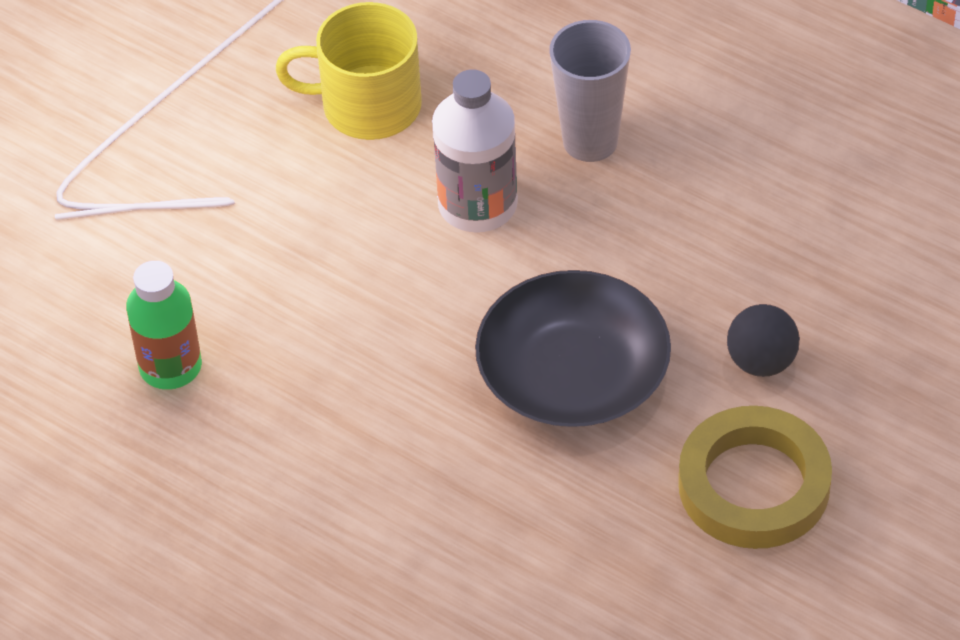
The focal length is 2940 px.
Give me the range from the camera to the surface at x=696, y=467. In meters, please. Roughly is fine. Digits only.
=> 2.2
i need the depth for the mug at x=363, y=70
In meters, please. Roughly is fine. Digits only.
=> 2.5
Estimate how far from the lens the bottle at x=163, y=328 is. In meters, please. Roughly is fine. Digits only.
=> 2.3
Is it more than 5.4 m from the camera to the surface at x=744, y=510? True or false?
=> False.
